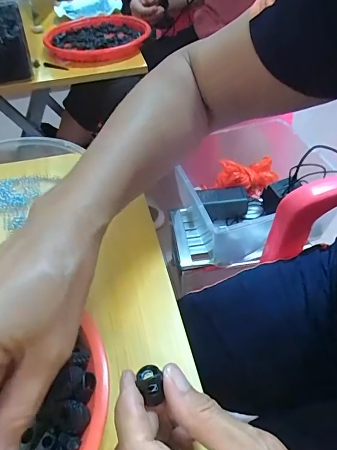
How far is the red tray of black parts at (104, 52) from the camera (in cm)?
82.1
